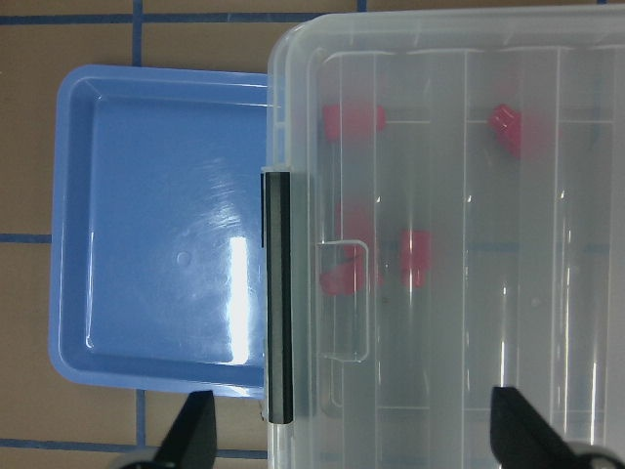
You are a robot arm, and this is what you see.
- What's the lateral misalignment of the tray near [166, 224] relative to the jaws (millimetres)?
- Left: 176 millimeters
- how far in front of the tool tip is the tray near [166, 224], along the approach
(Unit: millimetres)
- 335 millimeters
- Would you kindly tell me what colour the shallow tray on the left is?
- The shallow tray on the left is blue.
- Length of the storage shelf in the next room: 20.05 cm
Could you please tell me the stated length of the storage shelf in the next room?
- 20.05 cm
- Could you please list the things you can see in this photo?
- There is a shallow tray, a clear plastic container with some small red objects seen through it, a dark strip on the container's side, and dark gripper fingers at the bottom edge.
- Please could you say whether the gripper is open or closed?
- It is open.
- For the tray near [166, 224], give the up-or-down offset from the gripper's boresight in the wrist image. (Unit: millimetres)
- Up: 33 millimeters
